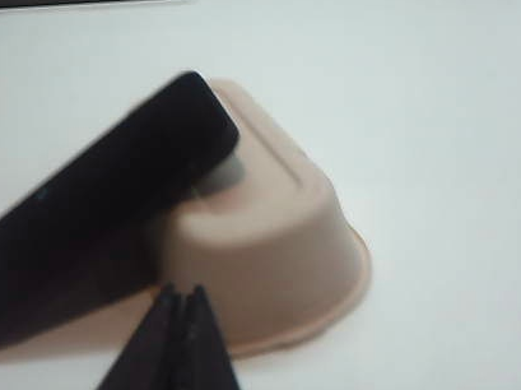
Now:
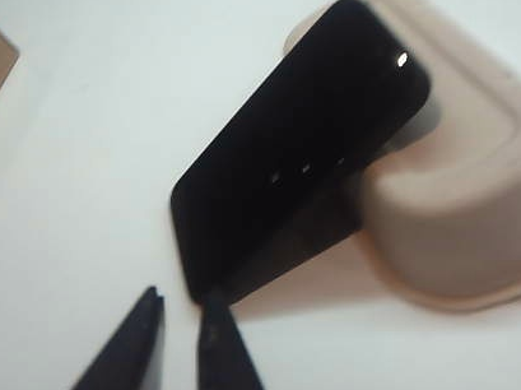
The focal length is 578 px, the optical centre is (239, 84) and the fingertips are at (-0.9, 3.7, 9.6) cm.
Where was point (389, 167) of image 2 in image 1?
[192, 210]
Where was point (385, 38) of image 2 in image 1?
[209, 98]
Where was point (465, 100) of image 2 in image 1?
[264, 166]
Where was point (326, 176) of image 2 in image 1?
[138, 209]
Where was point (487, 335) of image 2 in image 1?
[248, 376]
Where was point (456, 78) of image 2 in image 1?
[260, 150]
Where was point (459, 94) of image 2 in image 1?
[260, 162]
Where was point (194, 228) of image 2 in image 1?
out of view
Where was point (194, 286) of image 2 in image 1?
out of view
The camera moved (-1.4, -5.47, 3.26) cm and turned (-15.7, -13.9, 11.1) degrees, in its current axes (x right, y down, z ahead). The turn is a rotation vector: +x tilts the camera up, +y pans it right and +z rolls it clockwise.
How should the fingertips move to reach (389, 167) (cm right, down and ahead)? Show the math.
Match in image 1: (192, 210)
Lens distortion: small
With the camera's turn undone = (192, 210) rotated by (15.7, 13.9, -11.1) degrees = (342, 43)
Disparity in y = 43 − 167 = -124 px
Pixels from centre = 43 − 84 = -41 px
Depth = (focal length × move down − pixels from centre × move ahead) ÷ disparity = (578 × (-5.47) − (-41) × 3.26) ÷ (-124) = (-3161.66 − (-133.66)) ÷ (-124) = -3028 ÷ (-124) = 24.4 cm
Right of the camera = (x − centre x) × depth ÷ focal length = (389 − 239) × 24.4 ÷ 578 = 6.3 cm
Down from the camera = (y − centre y) × depth ÷ focal length = (167 − 84) × 24.4 ÷ 578 = 3.5 cm
From the fingertips = (right, down, depth) − fingertips = (6.3, 3.5, 24.4) − (-0.9, 3.7, 9.6) = (7.2, -0.2, 14.8) cm
If I closed now, would that point be between the fingertips? no
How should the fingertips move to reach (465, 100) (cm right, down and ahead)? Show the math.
Match in image 1: (264, 166)
Lens distortion: small
With the camera's turn undone = (264, 166) rotated by (15.7, 13.9, -11.1) degrees = (409, -14)
Disparity in y = -14 − 100 = -114 px
Pixels from centre = -14 − 84 = -98 px
Depth = (focal length × move down − pixels from centre × move ahead) ÷ disparity = (578 × (-5.47) − (-98) × 3.26) ÷ (-114) = (-3161.66 − (-319.48)) ÷ (-114) = -2842.18 ÷ (-114) = 24.9 cm
Right of the camera = (x − centre x) × depth ÷ focal length = (465 − 239) × 24.9 ÷ 578 = 9.7 cm
Down from the camera = (y − centre y) × depth ÷ focal length = (100 − 84) × 24.9 ÷ 578 = 0.7 cm
From the fingertips = (right, down, depth) − fingertips = (9.7, 0.7, 24.9) − (-0.9, 3.7, 9.6) = (10.6, -3.0, 15.3) cm
If I closed now, would that point be between the fingertips? no
